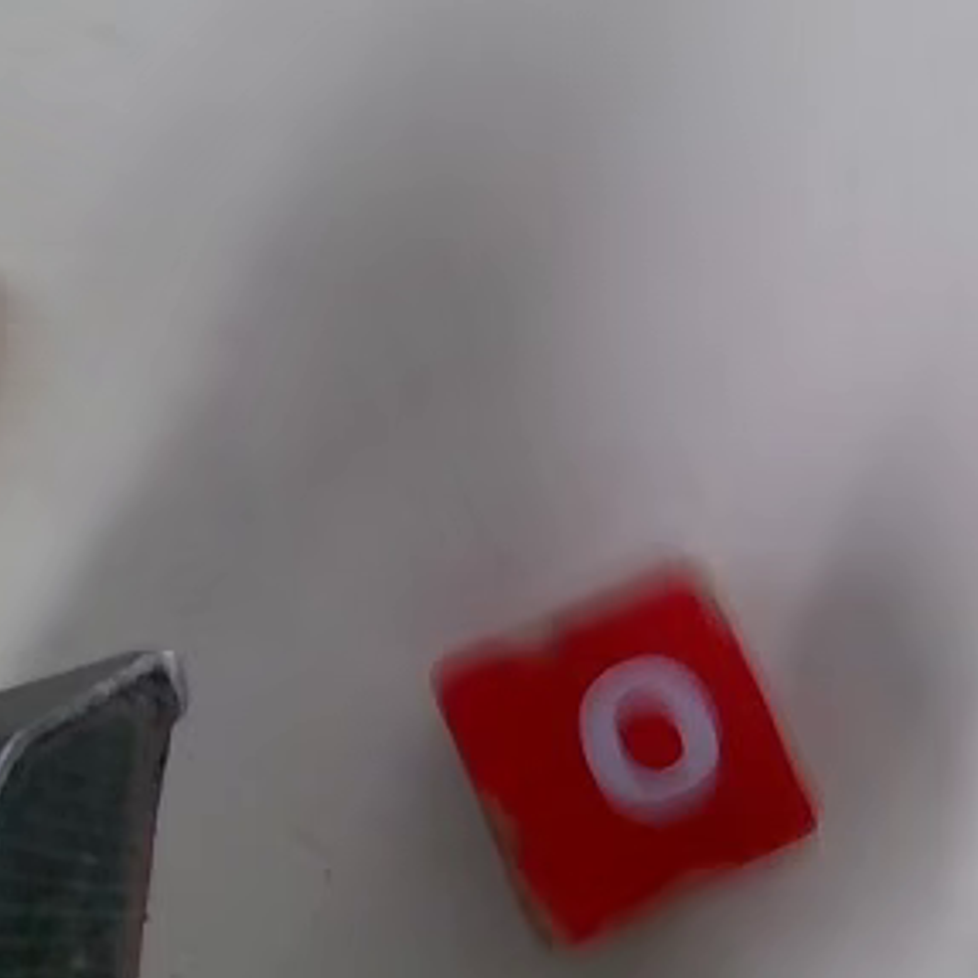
Hey, how wide's the red block at (615, 734), in meters? Reply in plain English.
Looks like 0.029 meters.
